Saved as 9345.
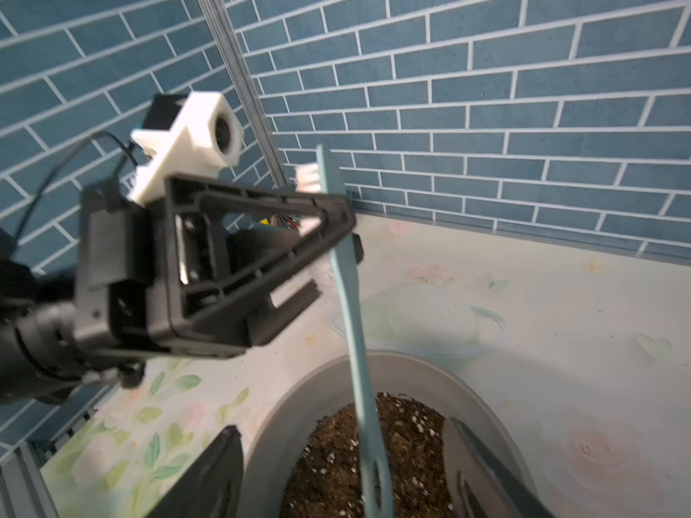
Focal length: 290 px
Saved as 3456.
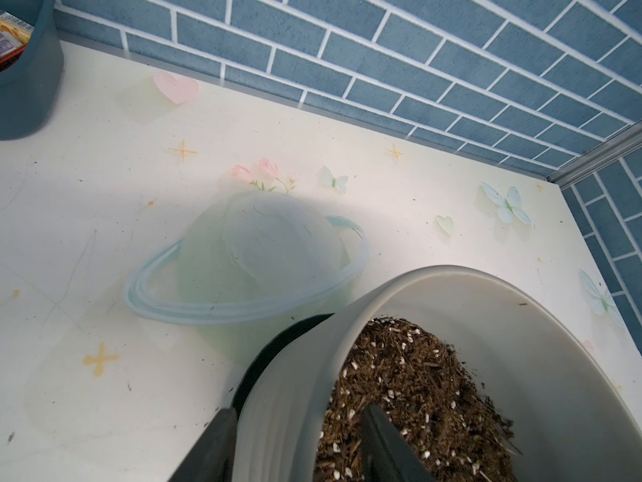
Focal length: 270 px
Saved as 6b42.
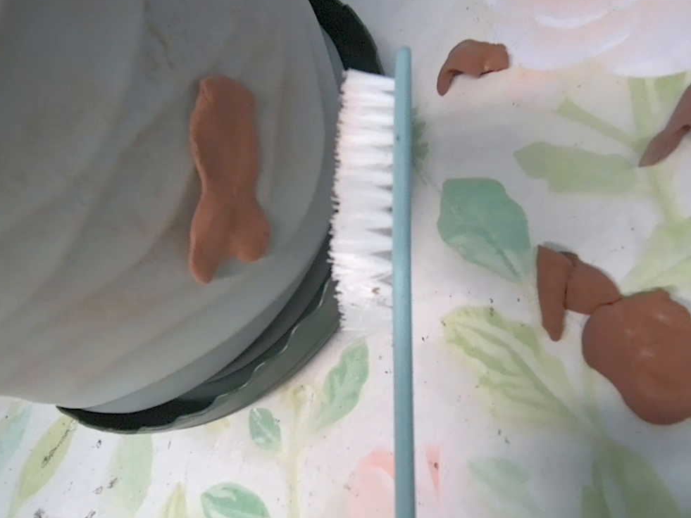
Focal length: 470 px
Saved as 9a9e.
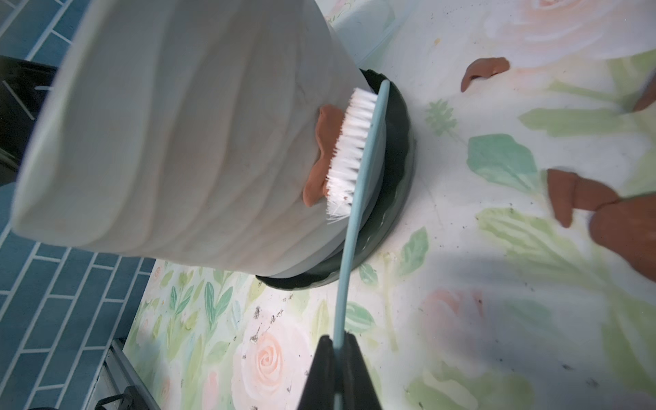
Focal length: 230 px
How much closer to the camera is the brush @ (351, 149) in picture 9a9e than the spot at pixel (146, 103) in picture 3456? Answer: 20.2 cm.
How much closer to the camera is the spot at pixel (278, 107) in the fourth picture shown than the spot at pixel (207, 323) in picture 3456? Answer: 14.0 cm.
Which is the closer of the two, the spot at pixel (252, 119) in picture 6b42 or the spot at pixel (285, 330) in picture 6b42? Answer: The spot at pixel (252, 119) in picture 6b42.
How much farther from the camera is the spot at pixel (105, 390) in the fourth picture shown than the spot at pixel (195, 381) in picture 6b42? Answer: 26.0 cm.
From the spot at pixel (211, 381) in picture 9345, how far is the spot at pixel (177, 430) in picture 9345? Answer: 7.8 cm.
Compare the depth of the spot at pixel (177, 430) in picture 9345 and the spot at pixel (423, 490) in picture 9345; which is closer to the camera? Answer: The spot at pixel (423, 490) in picture 9345.
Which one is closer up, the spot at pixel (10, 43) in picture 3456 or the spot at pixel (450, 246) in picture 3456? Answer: The spot at pixel (10, 43) in picture 3456.
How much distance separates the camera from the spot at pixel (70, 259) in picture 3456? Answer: 21.7 cm.
